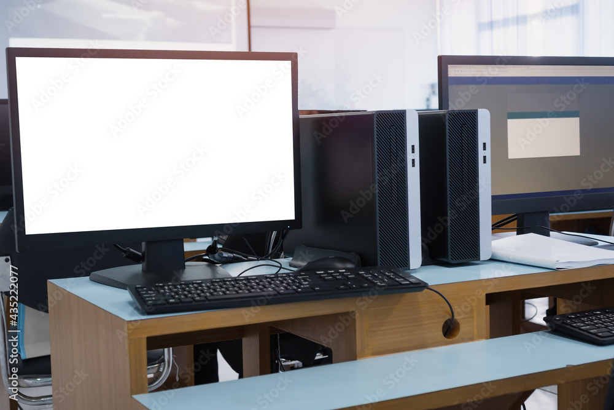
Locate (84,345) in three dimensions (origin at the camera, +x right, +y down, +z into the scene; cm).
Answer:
(-36, 23, 97)

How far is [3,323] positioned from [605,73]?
5.35 ft

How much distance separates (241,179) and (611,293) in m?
0.81

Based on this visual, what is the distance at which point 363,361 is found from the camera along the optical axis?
93 centimetres

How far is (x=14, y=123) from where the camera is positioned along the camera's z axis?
0.95 meters

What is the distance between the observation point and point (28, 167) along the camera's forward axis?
3.17 ft

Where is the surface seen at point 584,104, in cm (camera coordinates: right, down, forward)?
(65, -24, 141)

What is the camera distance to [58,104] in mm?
975

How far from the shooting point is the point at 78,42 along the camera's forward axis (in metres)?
3.71

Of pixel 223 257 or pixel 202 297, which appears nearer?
pixel 202 297

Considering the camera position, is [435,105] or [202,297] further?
[435,105]

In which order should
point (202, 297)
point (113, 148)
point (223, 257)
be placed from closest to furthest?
point (202, 297)
point (113, 148)
point (223, 257)

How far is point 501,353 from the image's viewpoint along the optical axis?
927 millimetres

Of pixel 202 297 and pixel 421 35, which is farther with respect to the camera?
pixel 421 35

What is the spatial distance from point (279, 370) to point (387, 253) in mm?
727

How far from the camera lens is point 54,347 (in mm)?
1096

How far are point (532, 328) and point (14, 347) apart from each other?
72.2 inches

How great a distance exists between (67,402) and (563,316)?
88cm

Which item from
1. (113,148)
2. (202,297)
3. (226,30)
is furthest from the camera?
(226,30)

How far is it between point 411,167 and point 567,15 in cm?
303

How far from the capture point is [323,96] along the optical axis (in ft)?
13.4

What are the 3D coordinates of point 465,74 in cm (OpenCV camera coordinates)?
(35, -28, 131)

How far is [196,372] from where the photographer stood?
2.16 m
